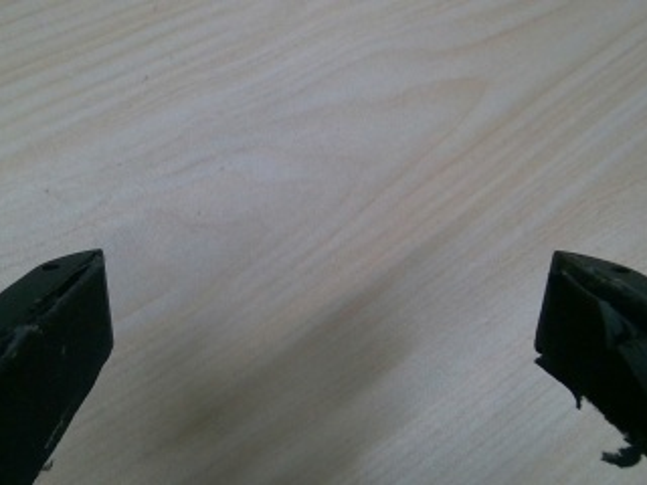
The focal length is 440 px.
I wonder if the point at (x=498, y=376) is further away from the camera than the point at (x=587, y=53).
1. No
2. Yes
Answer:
1
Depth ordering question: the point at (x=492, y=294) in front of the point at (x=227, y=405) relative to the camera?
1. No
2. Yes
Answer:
1
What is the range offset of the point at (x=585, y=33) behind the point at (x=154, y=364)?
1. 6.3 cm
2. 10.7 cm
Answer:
1
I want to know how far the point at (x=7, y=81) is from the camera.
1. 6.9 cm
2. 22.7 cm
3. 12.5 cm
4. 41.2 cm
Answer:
3
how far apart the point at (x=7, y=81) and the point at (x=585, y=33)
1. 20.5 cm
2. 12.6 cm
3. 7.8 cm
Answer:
1
